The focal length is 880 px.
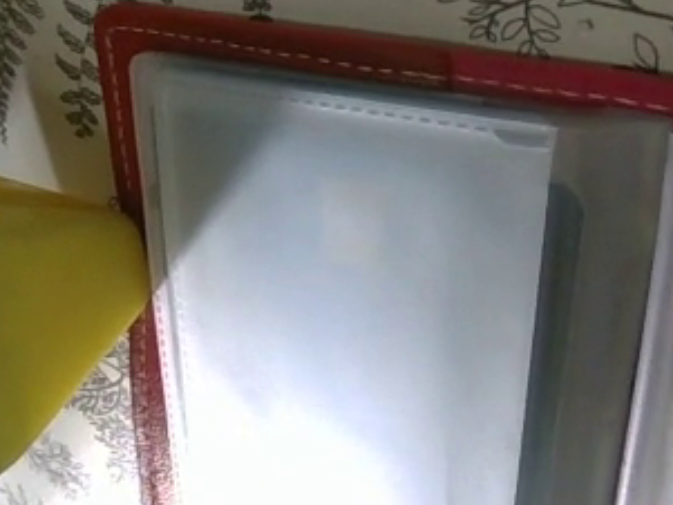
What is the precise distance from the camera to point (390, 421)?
0.116 m

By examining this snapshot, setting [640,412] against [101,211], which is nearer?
[640,412]

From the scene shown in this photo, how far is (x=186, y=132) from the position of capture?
0.385ft

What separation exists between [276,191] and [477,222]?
0.028 m

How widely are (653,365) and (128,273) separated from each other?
0.078 metres

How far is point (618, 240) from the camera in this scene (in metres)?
0.091

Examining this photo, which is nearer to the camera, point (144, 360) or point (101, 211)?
point (101, 211)

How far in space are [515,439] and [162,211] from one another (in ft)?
0.192

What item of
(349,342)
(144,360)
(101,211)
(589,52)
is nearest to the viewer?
(589,52)

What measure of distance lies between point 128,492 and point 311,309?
89mm

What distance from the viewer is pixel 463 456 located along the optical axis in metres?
0.111

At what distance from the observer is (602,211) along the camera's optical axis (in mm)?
90

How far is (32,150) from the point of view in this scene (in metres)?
0.153

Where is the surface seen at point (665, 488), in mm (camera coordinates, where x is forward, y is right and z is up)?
(103, 37, -27)

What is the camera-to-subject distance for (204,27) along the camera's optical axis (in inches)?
4.68

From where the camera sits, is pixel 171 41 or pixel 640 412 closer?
pixel 640 412

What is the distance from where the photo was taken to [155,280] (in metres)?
0.137

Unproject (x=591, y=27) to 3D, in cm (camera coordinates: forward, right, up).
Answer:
(9.2, 2.6, 2.3)

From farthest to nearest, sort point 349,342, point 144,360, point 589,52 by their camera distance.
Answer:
point 144,360 > point 349,342 > point 589,52

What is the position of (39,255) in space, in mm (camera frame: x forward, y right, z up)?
(121, -42, 0)

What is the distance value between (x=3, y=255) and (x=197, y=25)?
0.136 feet

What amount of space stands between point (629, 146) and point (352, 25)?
37 millimetres

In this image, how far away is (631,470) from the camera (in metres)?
0.104
